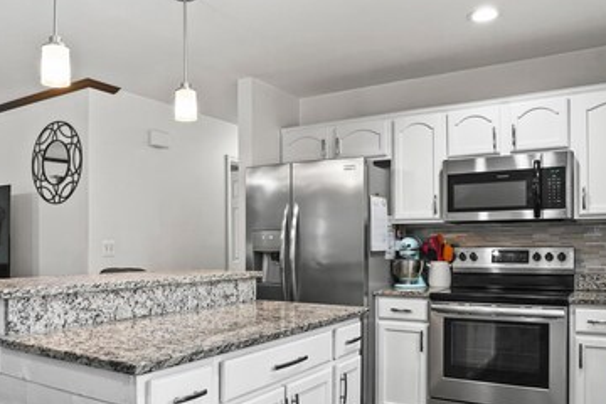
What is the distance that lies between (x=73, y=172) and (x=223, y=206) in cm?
158

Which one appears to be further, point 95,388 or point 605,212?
point 605,212

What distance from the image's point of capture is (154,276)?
245 cm

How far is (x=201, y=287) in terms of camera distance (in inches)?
104

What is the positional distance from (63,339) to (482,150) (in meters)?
2.89

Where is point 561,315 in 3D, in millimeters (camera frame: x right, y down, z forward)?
(1409, 635, 3243)

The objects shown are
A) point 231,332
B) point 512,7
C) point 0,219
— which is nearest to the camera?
point 231,332

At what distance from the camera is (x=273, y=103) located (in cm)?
457

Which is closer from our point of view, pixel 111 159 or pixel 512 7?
pixel 512 7

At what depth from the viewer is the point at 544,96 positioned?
12.0 ft

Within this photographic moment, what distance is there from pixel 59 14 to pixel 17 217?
2359 mm

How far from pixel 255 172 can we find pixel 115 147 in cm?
123

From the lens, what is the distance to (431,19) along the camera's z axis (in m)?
3.33

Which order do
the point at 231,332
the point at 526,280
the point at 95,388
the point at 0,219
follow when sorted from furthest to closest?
the point at 0,219, the point at 526,280, the point at 231,332, the point at 95,388

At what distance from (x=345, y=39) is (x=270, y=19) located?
561 millimetres

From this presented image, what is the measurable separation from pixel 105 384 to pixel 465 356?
2532 mm

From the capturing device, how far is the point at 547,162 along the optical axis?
140 inches

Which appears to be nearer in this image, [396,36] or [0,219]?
[396,36]

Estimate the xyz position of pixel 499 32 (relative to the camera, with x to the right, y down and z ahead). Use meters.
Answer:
(1.13, -0.97, 3.57)

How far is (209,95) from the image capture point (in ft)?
15.5

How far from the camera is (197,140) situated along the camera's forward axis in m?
5.33

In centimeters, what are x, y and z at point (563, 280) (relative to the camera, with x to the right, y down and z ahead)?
(165, 51, 380)

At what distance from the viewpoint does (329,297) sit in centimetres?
376
